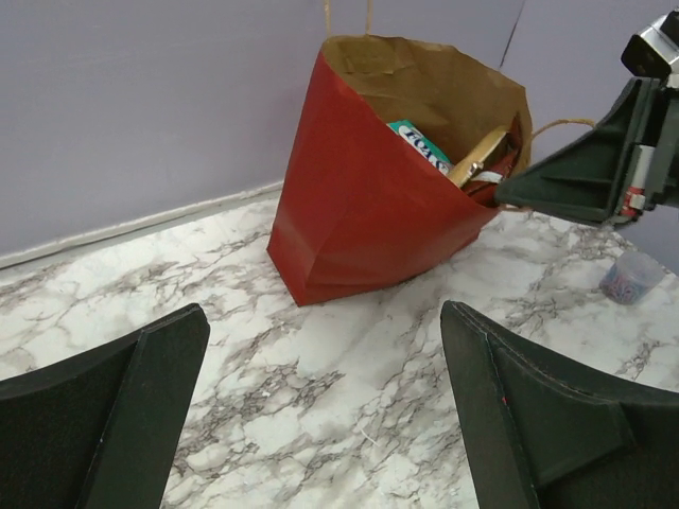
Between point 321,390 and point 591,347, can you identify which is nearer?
point 321,390

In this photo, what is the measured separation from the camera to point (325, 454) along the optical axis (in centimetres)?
41.9

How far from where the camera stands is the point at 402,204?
1.269 ft

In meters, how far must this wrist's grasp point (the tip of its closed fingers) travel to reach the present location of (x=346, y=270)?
0.33

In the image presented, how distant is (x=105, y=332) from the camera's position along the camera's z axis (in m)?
0.49

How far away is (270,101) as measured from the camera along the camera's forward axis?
611 millimetres

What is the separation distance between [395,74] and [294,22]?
0.565 ft

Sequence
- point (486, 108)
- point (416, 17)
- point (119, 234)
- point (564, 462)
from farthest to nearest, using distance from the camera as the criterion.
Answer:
point (416, 17) > point (119, 234) > point (486, 108) > point (564, 462)

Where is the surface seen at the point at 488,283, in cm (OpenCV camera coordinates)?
(20.9, 3.4, 59.8)

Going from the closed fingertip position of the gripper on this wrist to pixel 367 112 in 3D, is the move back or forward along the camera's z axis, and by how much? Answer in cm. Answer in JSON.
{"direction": "forward", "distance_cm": 21.8}

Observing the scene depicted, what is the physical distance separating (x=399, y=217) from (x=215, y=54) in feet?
1.09

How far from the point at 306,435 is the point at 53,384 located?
0.39 m

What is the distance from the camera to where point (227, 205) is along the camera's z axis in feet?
2.18

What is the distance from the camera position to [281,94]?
2.014ft

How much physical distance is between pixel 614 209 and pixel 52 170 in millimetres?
600

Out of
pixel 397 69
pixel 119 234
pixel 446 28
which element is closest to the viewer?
pixel 397 69

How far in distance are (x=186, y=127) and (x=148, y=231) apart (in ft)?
0.53

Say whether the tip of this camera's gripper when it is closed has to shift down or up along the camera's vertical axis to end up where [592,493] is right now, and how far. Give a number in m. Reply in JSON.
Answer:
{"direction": "down", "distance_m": 0.018}

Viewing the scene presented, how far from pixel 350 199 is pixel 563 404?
0.35m

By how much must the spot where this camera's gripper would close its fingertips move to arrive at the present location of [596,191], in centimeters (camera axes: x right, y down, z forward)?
(19.1, -6.8, 14.9)

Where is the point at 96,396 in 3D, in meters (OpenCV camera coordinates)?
(-0.049, 0.027, 0.081)

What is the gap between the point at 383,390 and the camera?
0.47 m

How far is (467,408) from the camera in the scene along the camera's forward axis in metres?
0.12

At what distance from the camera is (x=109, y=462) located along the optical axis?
0.282 ft

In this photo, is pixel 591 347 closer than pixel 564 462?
No

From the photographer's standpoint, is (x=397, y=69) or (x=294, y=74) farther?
(x=294, y=74)

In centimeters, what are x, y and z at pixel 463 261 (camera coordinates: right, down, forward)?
(17.9, 0.2, 62.3)
